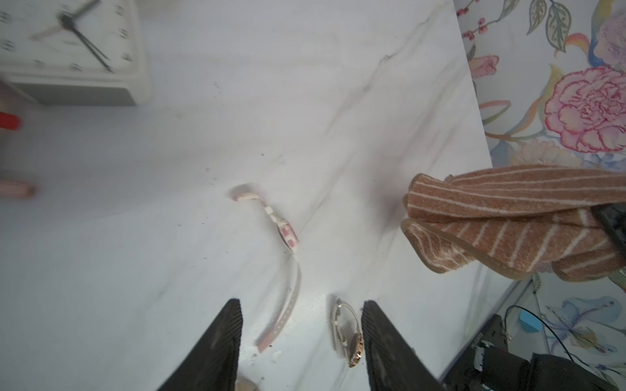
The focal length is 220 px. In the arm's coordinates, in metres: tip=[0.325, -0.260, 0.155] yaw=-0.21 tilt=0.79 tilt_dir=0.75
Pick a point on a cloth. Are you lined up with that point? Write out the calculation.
Cloth: at (512, 217)
Going straight down, the gripper lands at: (238, 266)
Error right in the image ~ 0.196 m
Error up in the image ~ 0.041 m
Image right, in the arm's axes = (cos(yaw), sin(yaw)) = (cos(-0.21), sin(-0.21)) = (0.978, -0.208)
Image up, in the arm's axes = (-sin(yaw), cos(yaw)) = (0.208, 0.978)
Move = error right * image right + error up * image up = 0.196 * (0.978, -0.208) + 0.041 * (0.208, 0.978) = (0.200, -0.001) m
New position = tip + move = (0.325, -0.260) + (0.200, -0.001) = (0.525, -0.261) m
Distance to move = sqrt(0.200**2 + (-0.001)**2) = 0.200 m
Lined up (within 0.02 m)? 0.200 >= 0.02, so no
